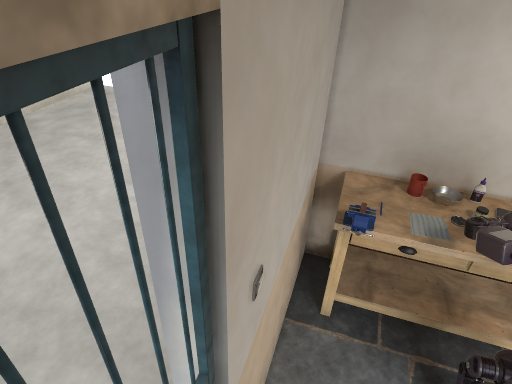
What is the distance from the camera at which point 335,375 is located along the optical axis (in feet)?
6.905

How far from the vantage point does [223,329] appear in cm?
87.0

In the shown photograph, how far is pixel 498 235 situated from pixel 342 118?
1126mm

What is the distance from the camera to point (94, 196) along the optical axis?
3.571m

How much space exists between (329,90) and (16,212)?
313.5cm

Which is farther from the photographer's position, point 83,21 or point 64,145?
point 64,145

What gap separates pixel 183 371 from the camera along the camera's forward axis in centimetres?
107.1

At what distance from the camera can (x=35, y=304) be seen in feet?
8.102

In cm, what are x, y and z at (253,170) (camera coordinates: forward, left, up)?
(78.7, 0.6, 5.0)

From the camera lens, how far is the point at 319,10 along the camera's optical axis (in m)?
1.187

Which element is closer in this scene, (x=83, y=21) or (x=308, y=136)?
(x=83, y=21)

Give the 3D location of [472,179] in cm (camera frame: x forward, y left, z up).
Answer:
(218.2, -138.3, 8.0)

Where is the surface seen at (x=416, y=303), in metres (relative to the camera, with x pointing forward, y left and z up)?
(2.270, -1.067, -0.741)

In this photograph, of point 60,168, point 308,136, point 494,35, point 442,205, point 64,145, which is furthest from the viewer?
point 64,145

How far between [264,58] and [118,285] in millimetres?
2436

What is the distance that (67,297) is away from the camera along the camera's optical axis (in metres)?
2.528

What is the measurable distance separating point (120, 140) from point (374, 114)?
3594 mm

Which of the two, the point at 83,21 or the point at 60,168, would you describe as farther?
the point at 60,168

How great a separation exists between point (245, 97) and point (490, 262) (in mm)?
1756

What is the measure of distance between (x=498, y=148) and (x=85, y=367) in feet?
9.316

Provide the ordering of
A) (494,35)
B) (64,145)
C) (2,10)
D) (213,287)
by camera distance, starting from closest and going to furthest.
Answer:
(2,10), (213,287), (494,35), (64,145)

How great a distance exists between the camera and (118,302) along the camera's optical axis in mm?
2508

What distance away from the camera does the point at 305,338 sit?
7.552ft
